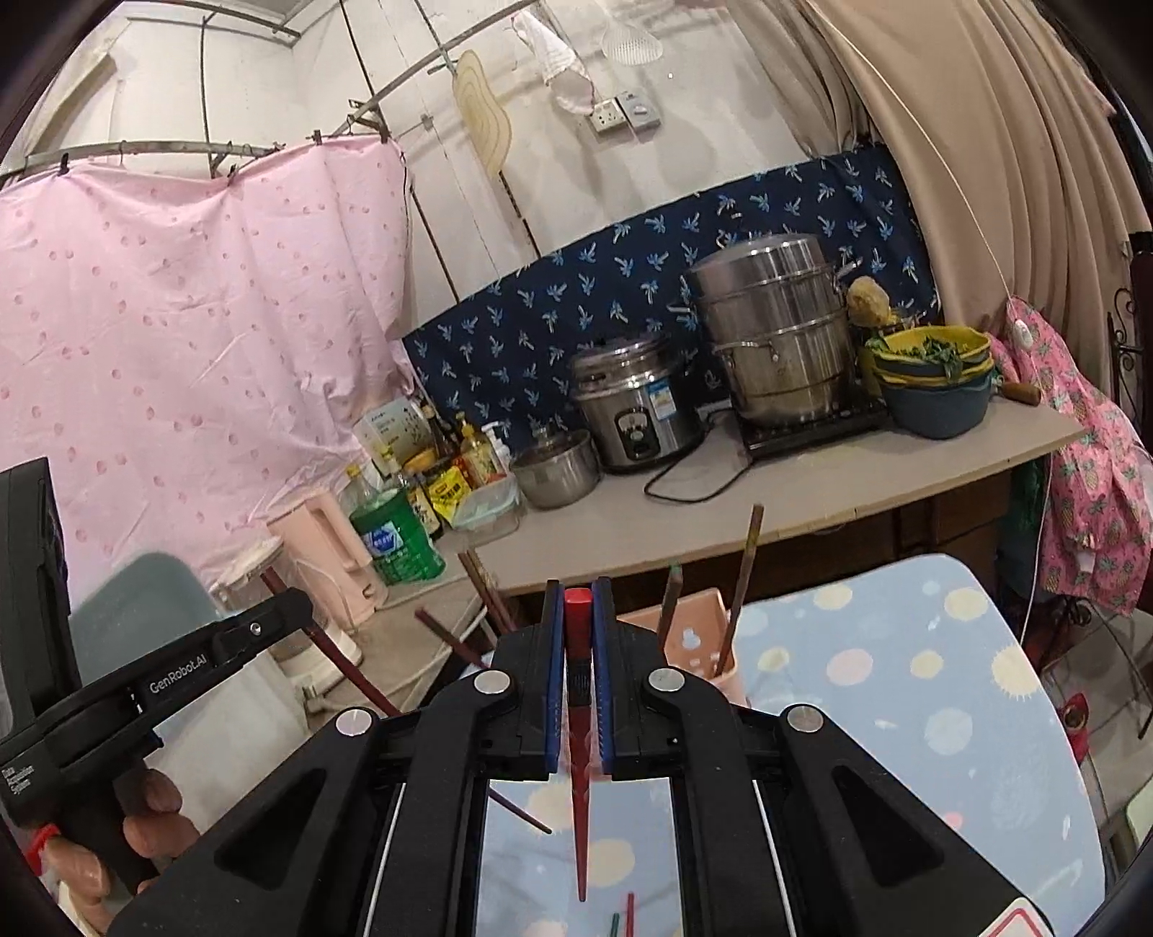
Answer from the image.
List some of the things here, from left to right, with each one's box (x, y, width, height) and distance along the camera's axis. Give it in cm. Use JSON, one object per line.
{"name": "green detergent bottle", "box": [347, 466, 98, 119], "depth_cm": 78.9}
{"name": "clear plastic container", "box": [452, 476, 68, 71], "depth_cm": 87.0}
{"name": "metal cooking pot", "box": [510, 430, 92, 80], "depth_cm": 90.2}
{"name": "silver rice cooker", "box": [571, 334, 132, 139], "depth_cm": 85.2}
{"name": "metal cooking pot", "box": [686, 234, 172, 193], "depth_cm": 63.2}
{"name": "blue plastic basin", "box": [878, 371, 115, 69], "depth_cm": 52.0}

